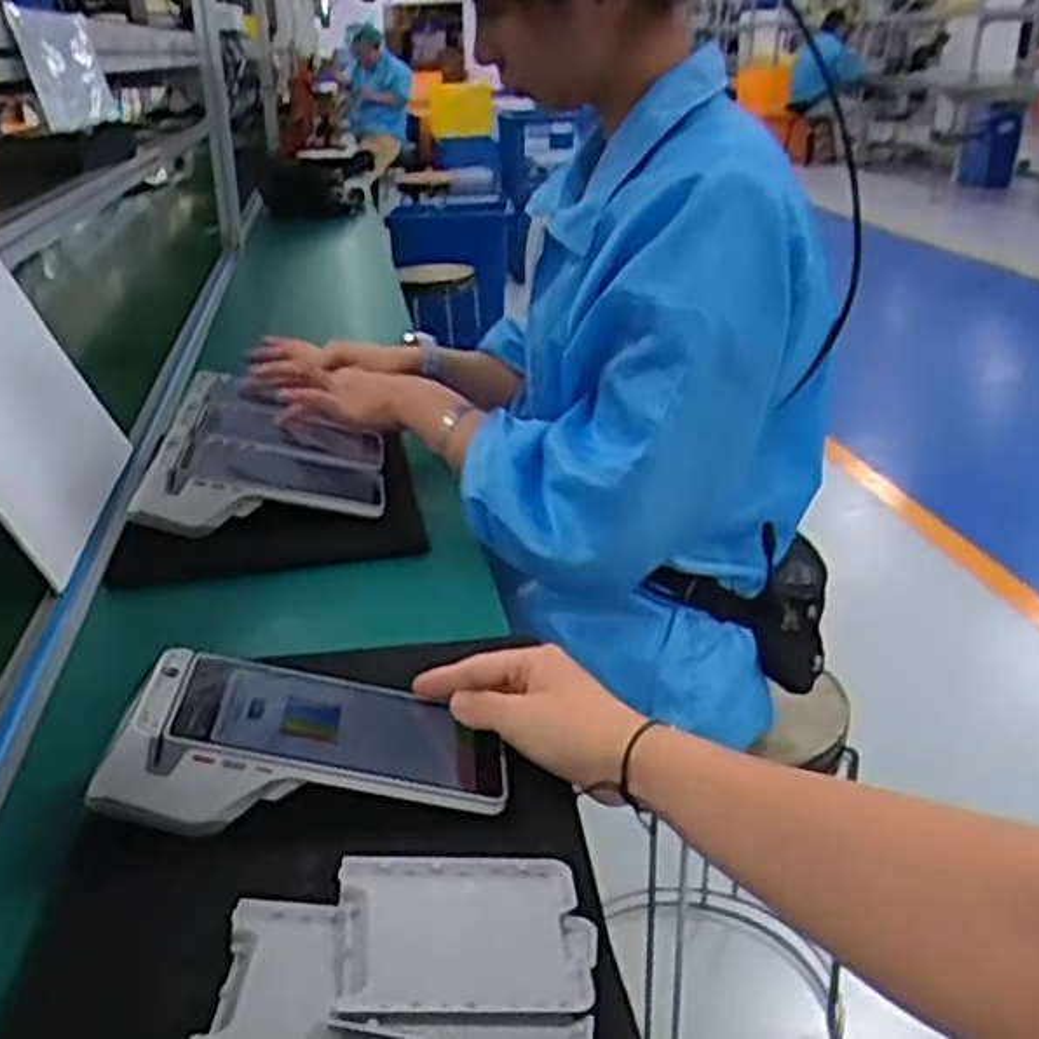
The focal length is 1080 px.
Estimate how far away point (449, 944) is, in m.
0.44
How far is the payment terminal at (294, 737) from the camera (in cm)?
55.2
